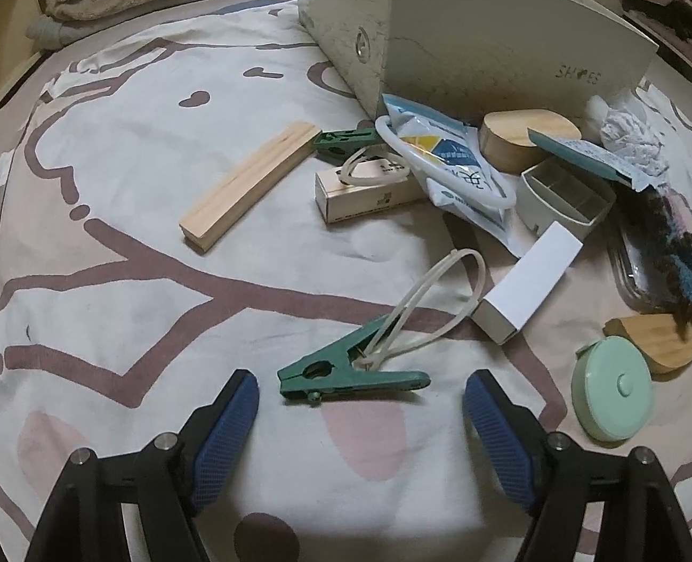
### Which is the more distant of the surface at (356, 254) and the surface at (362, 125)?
The surface at (362, 125) is further.

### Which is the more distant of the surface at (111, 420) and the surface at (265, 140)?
The surface at (265, 140) is further.

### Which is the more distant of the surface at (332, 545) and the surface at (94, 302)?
The surface at (94, 302) is further.

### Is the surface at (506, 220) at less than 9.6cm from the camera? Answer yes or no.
no

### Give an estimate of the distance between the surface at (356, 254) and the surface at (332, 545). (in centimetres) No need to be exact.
approx 12cm

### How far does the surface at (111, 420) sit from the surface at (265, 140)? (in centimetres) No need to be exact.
Approximately 17cm.

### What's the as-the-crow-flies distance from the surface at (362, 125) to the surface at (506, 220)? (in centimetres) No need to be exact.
The distance is about 11cm.

